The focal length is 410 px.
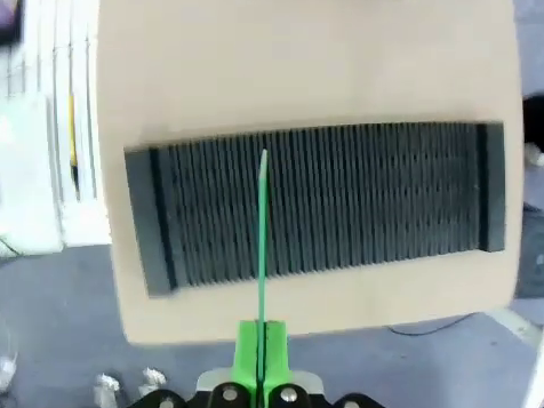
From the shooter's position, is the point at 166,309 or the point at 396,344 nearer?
the point at 166,309

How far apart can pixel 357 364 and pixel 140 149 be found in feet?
4.663

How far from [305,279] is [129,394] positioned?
134.4cm

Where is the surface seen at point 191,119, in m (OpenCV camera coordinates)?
(-0.098, -0.105, 0.490)

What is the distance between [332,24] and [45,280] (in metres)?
1.419

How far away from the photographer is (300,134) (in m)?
0.486

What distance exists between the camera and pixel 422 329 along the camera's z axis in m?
1.569

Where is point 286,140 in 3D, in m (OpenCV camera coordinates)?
(0.017, -0.076, 0.485)

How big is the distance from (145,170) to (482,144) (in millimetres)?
430

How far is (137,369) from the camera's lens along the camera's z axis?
1485mm

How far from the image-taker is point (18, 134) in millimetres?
577

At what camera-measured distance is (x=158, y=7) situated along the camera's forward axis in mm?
464

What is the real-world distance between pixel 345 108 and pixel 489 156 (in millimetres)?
203

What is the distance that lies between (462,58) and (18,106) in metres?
0.687

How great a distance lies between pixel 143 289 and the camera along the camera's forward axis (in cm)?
51.3

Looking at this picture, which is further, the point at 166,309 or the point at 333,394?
the point at 333,394

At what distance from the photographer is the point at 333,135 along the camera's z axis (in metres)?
0.487

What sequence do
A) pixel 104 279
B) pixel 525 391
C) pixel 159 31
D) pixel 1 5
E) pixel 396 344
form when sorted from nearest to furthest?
pixel 159 31, pixel 1 5, pixel 104 279, pixel 396 344, pixel 525 391

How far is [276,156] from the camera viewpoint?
48.7cm

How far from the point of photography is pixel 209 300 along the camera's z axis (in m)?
0.522

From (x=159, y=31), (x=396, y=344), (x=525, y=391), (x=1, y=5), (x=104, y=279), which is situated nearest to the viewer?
(x=159, y=31)

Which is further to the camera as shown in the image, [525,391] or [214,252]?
[525,391]

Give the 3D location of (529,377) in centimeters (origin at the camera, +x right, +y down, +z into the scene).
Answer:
(133.5, 85.3, 166.9)
